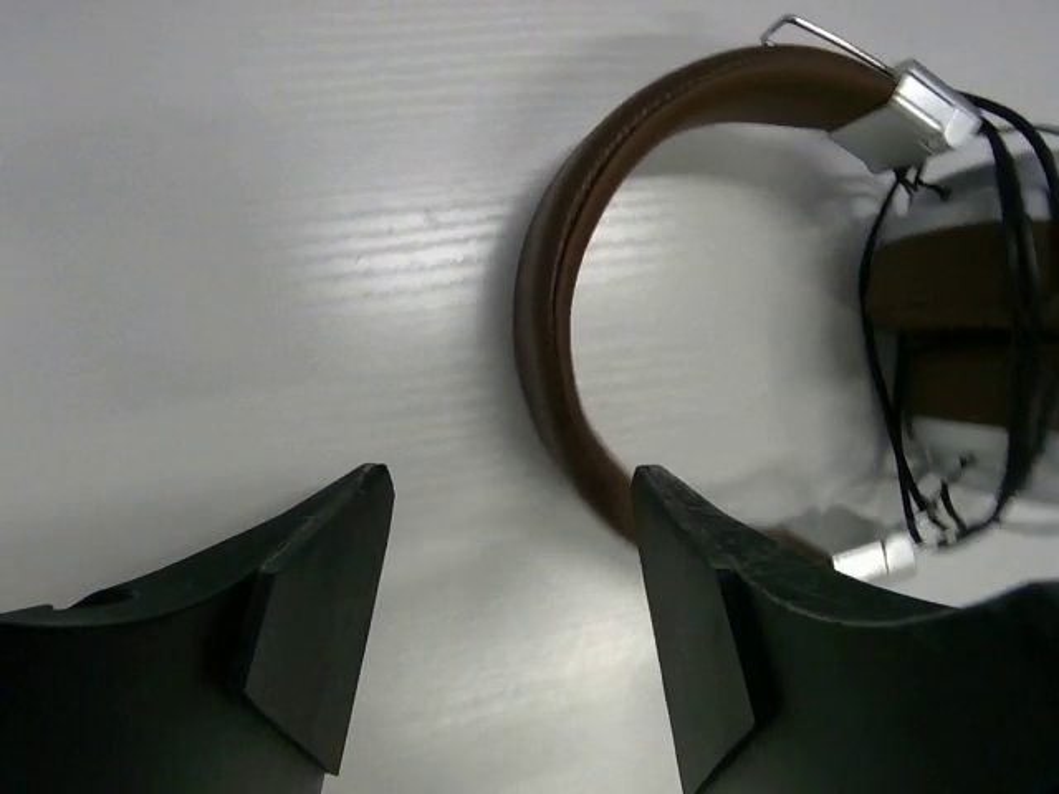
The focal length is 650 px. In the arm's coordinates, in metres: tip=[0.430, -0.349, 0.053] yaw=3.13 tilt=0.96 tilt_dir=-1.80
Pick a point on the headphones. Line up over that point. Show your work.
Headphones: pixel (957, 280)
Spot straight below the gripper: (478, 469)
Error right in the picture ~ 0.125 m
Error up in the picture ~ 0.051 m
Picture right, in the arm's axes = (cos(yaw), sin(yaw)) = (cos(3.13), sin(3.13)) = (-1.000, 0.012)
Picture up, in the arm's axes = (-sin(yaw), cos(yaw)) = (-0.012, -1.000)
Move = error right * picture right + error up * picture up = 0.125 * (-1.000, 0.012) + 0.051 * (-0.012, -1.000) = (-0.126, -0.049) m
New position = tip + move = (0.430, -0.349) + (-0.126, -0.049) = (0.304, -0.398) m
Length of the move = sqrt((-0.126)**2 + (-0.049)**2) = 0.135 m
Already lined up (within 0.02 m)? 0.135 >= 0.02, so no
